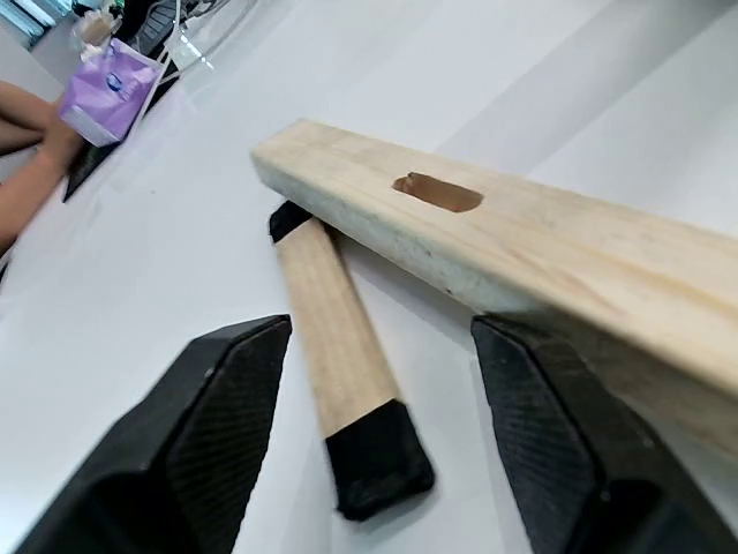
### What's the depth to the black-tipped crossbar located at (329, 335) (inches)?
Roughly 4.7 in.

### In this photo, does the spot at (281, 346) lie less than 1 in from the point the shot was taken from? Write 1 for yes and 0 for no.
0

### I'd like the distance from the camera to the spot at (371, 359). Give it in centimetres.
Looks like 11.0 cm.

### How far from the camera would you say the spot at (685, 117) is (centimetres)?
10.0 cm or so.

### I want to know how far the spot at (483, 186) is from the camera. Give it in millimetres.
Around 97 mm.

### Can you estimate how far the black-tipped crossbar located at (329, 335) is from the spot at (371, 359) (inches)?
I'd say 0.8 in.

